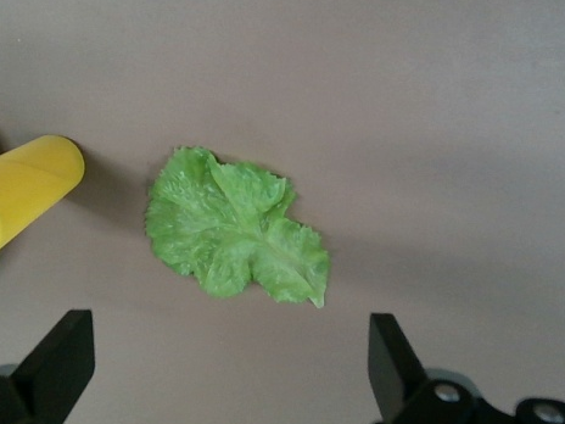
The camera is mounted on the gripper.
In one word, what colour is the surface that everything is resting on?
Grey
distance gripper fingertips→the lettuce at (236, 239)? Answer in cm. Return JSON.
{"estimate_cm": 21.0}
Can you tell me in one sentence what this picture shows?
A green lettuce leaf lies on a plain greyish surface, with a rounded yellow object partly in view at the left and two black gripper fingers at the bottom.
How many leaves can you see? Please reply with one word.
One
